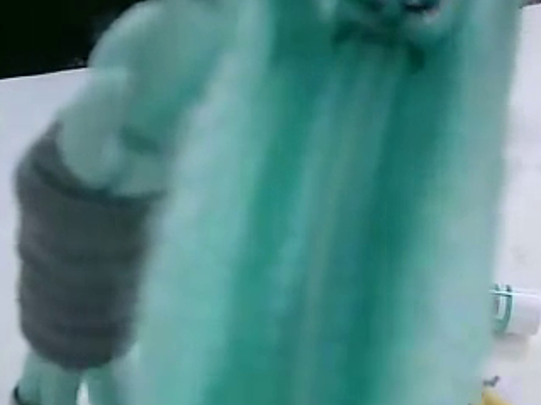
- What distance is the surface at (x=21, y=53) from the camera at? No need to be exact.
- 68 cm.
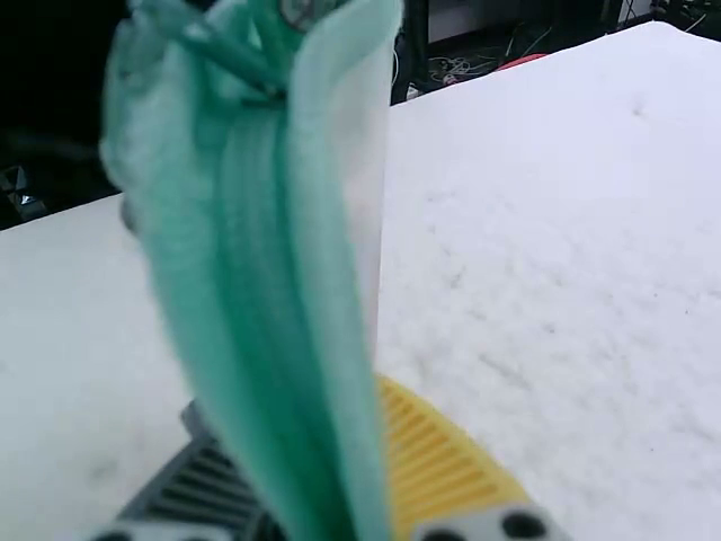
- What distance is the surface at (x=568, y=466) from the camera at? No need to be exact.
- 25 cm.
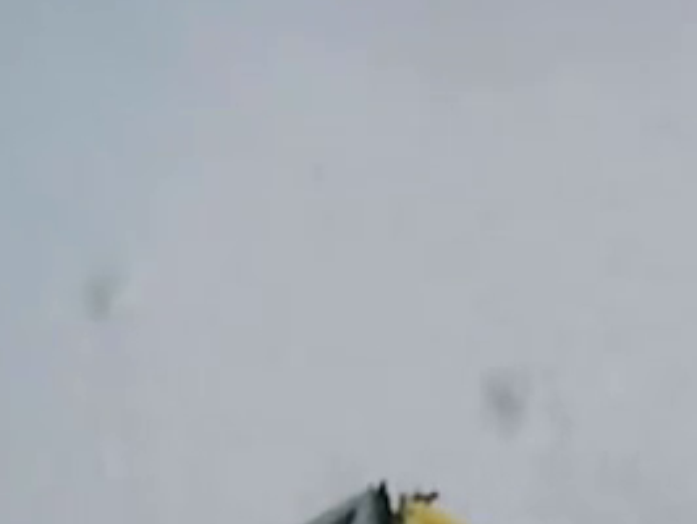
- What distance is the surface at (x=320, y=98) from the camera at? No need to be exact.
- 41 cm.
